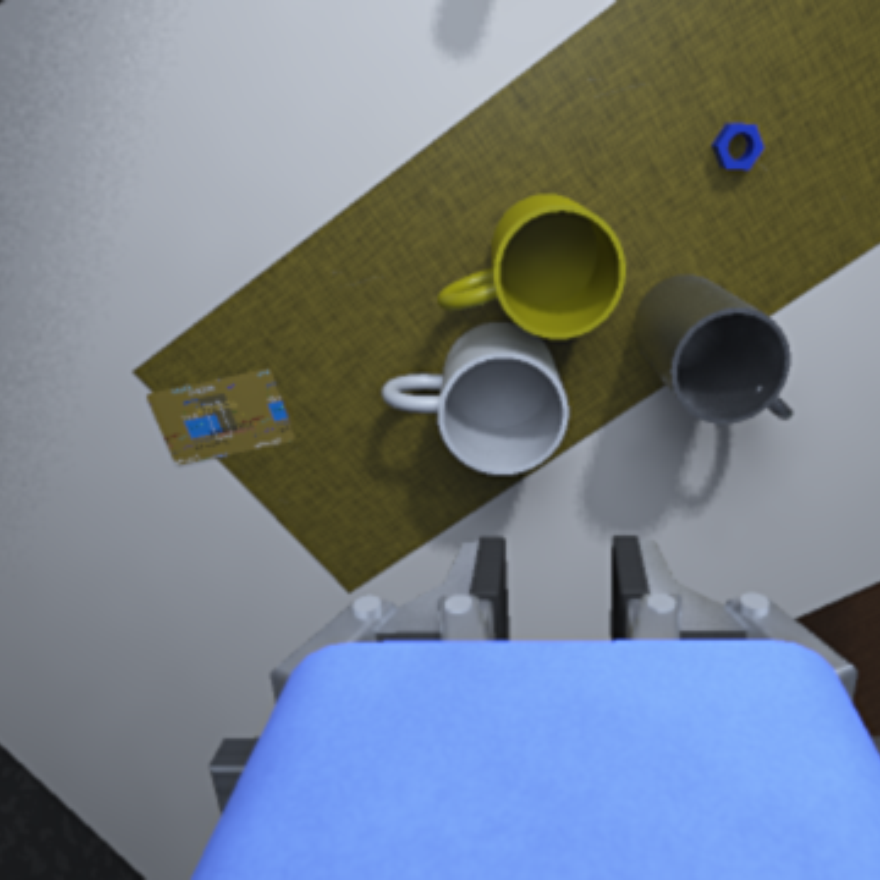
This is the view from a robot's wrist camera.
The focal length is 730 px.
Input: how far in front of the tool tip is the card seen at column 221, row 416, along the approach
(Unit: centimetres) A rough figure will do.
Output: Approximately 34cm
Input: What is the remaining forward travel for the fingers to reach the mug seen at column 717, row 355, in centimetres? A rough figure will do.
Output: Approximately 36cm
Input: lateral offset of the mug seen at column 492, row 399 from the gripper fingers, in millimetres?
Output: 43mm left
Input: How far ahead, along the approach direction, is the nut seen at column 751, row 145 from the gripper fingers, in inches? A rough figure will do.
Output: Approximately 14in
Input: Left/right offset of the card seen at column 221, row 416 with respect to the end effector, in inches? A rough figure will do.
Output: 9in left
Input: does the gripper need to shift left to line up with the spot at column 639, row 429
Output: Nope
